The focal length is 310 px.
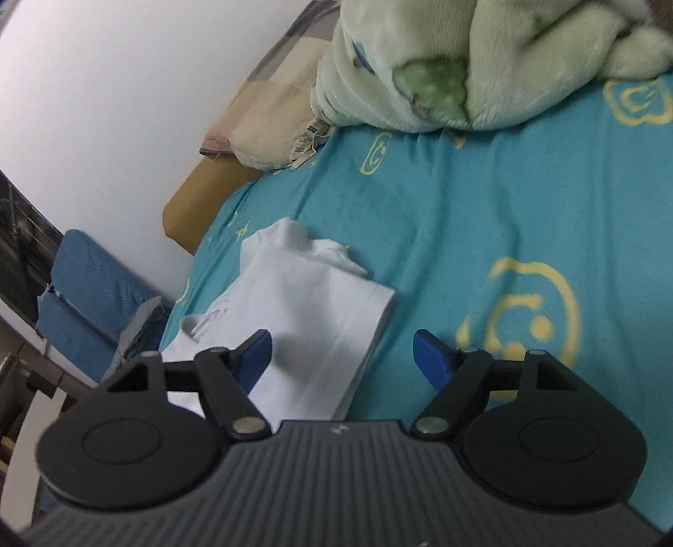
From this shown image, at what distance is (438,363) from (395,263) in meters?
0.132

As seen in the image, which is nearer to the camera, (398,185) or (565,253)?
(565,253)

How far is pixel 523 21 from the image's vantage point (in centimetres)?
15.2

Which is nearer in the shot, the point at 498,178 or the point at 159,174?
the point at 498,178

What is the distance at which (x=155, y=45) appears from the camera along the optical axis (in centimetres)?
75.6

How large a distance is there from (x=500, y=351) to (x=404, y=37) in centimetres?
23.7

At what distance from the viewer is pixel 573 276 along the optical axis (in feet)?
0.431

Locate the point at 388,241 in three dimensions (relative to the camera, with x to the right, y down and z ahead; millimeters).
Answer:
(39, -15, 260)

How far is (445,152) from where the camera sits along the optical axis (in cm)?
27.6

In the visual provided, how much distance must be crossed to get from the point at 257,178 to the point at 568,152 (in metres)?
0.836

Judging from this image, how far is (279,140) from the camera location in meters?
0.680

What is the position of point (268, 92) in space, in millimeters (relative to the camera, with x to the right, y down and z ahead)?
(-191, -434, 722)

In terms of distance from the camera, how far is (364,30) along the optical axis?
0.781ft

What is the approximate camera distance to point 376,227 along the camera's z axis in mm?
288

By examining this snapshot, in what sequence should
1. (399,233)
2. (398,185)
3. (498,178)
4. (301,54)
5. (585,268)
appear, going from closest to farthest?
(585,268) → (498,178) → (399,233) → (398,185) → (301,54)

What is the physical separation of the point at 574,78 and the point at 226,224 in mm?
768

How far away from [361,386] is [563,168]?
0.189 metres

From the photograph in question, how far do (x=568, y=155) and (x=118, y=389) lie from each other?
262 mm

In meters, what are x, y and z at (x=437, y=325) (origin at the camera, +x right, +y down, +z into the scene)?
(0.055, 0.038, 0.172)

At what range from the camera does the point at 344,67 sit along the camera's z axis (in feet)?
1.063

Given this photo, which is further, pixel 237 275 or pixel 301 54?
pixel 301 54

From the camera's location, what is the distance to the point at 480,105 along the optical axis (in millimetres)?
207

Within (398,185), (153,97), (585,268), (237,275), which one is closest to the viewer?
(585,268)
